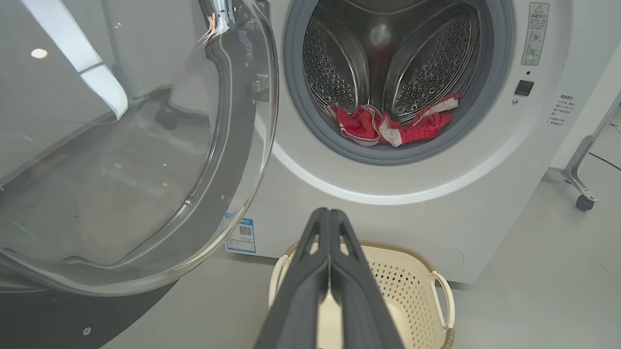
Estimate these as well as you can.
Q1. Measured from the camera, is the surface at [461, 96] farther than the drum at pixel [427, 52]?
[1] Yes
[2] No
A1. [2]

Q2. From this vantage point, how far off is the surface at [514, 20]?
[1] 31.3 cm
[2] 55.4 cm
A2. [1]

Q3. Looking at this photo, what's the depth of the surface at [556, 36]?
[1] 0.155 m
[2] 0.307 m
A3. [2]

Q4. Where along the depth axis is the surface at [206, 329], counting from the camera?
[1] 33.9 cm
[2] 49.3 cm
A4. [2]

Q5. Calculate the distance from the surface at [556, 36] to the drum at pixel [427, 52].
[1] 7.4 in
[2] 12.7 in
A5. [2]

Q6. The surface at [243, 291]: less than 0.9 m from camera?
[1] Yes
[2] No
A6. [1]

